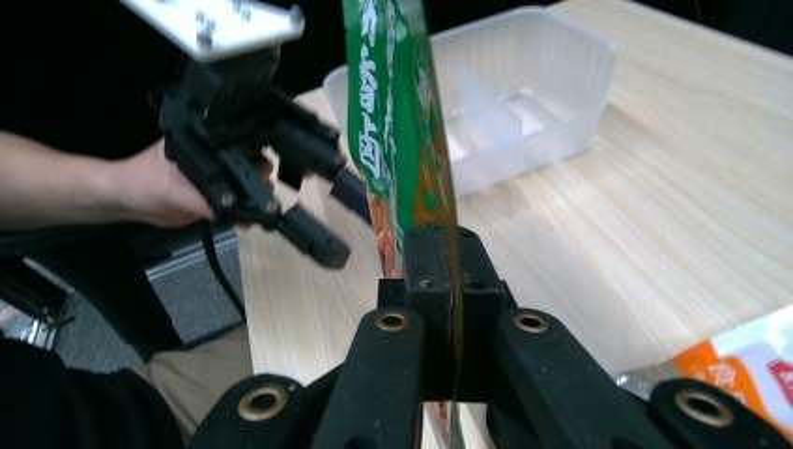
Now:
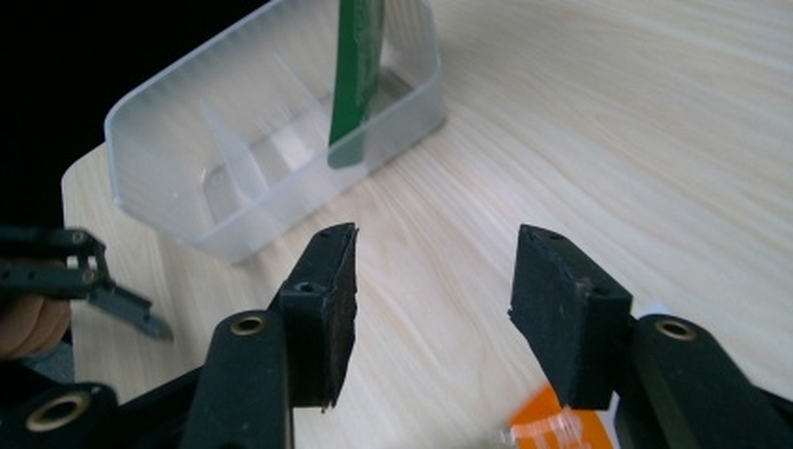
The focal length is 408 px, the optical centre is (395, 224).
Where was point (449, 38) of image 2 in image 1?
hidden
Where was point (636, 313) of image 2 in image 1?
[767, 315]
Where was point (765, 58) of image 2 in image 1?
out of view
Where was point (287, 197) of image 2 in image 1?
[462, 173]
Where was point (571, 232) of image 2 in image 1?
[705, 248]
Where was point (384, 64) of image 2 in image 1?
[532, 96]
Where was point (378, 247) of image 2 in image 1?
[529, 230]
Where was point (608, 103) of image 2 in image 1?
[739, 161]
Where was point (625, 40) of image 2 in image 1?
[755, 117]
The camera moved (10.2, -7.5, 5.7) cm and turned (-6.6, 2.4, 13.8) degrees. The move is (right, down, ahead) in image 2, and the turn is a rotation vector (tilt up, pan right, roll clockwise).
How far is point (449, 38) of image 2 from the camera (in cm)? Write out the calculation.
Match in image 1: hidden, so can't triangulate
Estimated depth ≈ 38.7 cm
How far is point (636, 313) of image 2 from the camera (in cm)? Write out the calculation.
Match in image 1: (767, 315)
Lens distortion: small
Corrected for the turn = (767, 315) rotated by (6.6, -2.4, -13.8) degrees = (740, 180)
Parallax in y = 180 − 313 = -133 px
Pixels from centre = 180 − 224 = -44 px
Depth = (focal length × move down − pixels from centre × move ahead) ÷ parallax = (408 × (-7.5) − (-44) × 5.7) ÷ (-133) = (-3060 − (-250.8)) ÷ (-133) = -2809.2 ÷ (-133) = 21.1 cm
